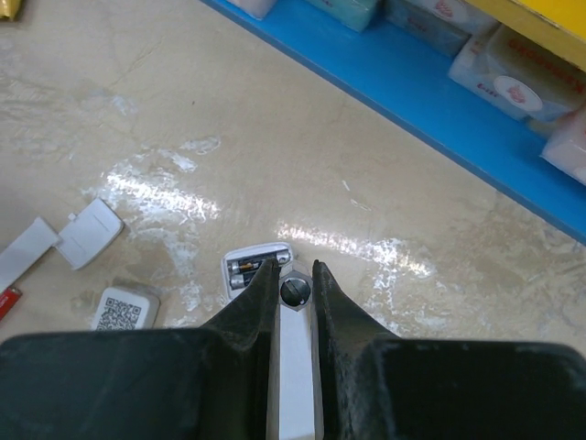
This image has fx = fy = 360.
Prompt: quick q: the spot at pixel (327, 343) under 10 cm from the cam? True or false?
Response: True.

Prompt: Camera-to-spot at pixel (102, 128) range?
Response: Around 28.7 cm.

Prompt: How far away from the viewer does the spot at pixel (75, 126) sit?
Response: Around 28.8 cm.

